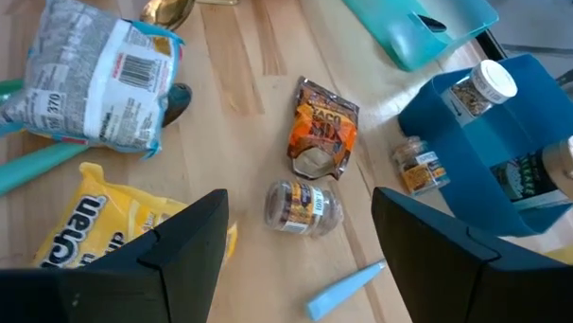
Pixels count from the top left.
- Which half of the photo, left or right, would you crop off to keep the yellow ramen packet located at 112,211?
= right
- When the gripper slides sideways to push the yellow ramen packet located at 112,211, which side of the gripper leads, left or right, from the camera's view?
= left
